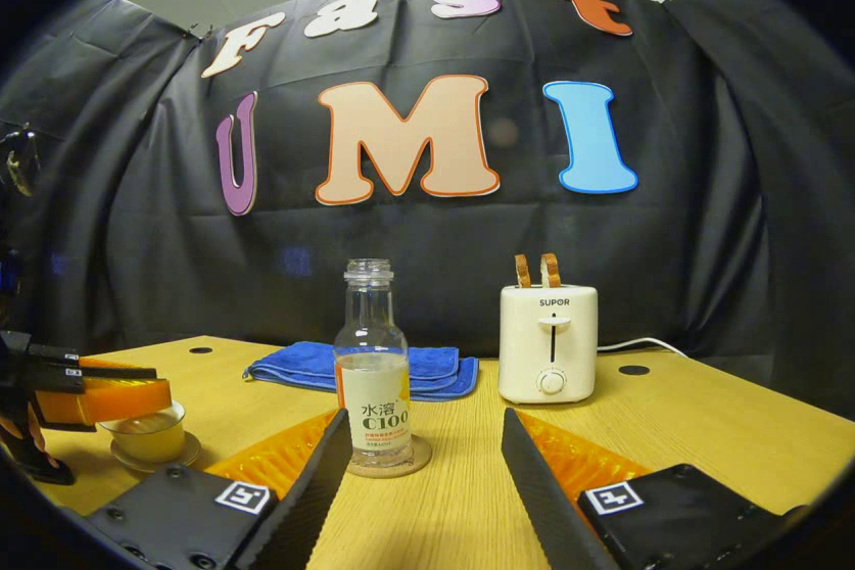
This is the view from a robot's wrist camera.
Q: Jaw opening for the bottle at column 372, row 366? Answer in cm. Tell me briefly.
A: Best guess: 5.5 cm.
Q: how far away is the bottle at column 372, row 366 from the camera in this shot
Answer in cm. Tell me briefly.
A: Its depth is about 22.6 cm.
